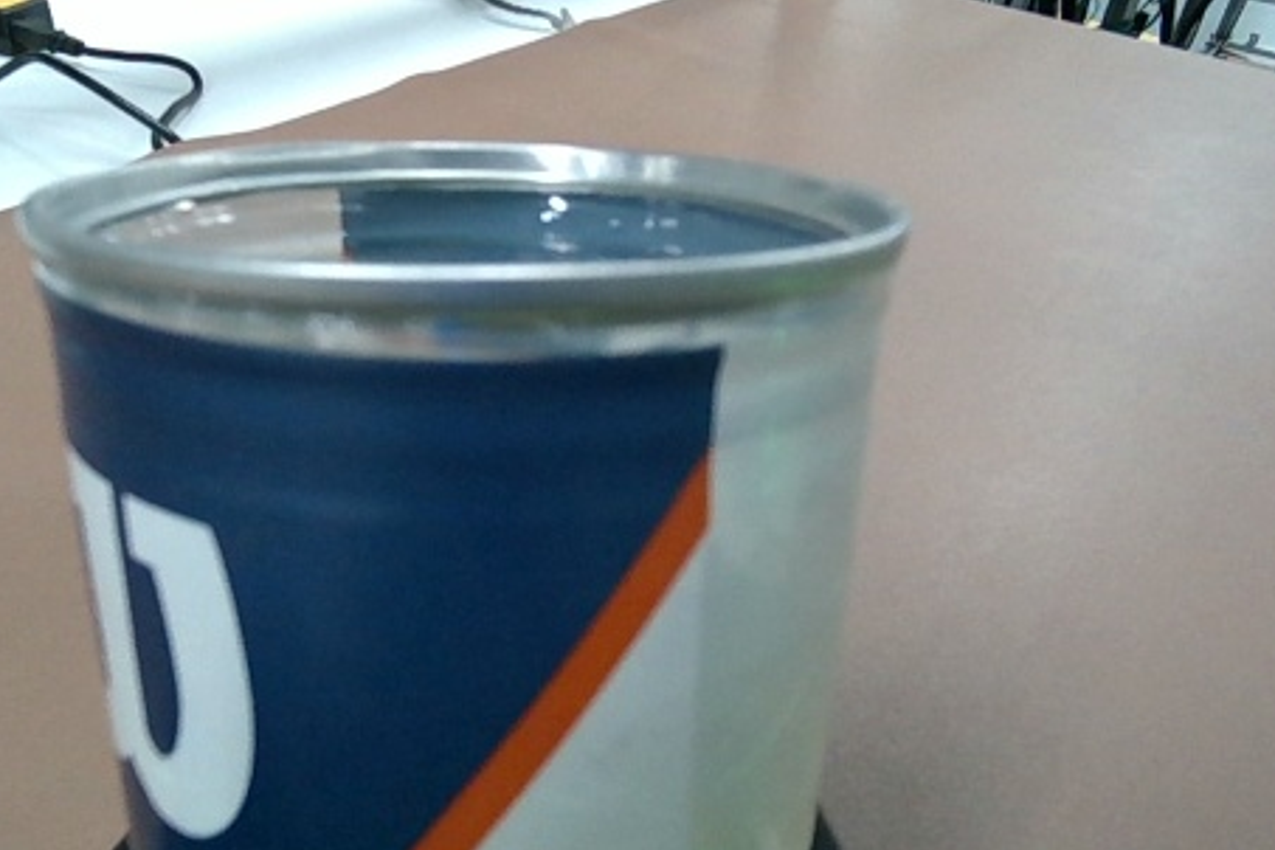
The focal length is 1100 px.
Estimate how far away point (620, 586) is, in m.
0.09
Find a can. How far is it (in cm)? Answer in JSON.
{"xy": [468, 440], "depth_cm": 8.0}
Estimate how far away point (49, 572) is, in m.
0.35
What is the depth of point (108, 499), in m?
0.09
